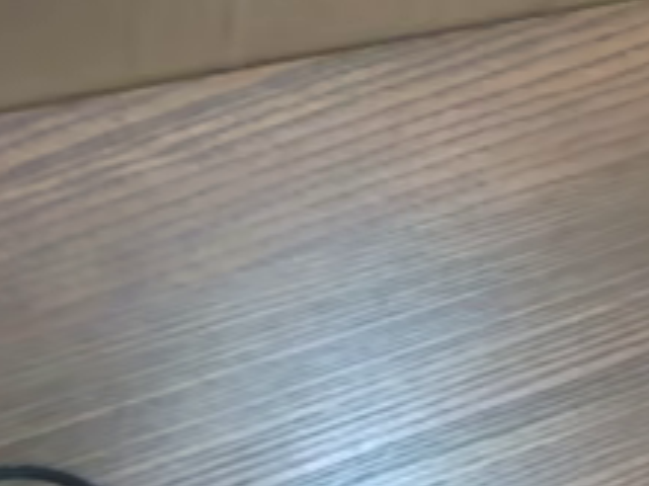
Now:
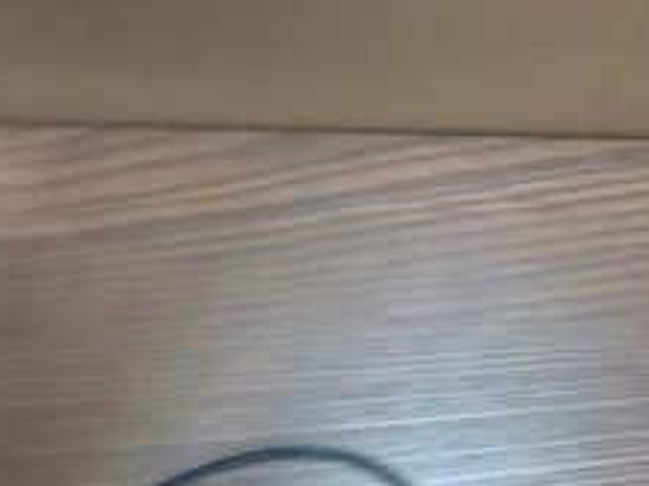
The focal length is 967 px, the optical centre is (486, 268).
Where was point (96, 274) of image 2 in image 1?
out of view
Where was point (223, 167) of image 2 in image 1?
out of view
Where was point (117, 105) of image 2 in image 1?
out of view
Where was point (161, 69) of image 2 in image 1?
out of view
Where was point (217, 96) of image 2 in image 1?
out of view
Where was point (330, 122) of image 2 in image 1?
out of view
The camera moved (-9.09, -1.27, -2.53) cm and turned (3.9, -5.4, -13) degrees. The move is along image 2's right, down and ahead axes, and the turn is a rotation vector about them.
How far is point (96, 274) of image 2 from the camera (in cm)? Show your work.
Same point in image 1: out of view, so can't triangulate
Depth ≈ 35.9 cm
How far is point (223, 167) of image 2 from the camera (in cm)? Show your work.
Same point in image 1: out of view, so can't triangulate
Depth ≈ 38.4 cm
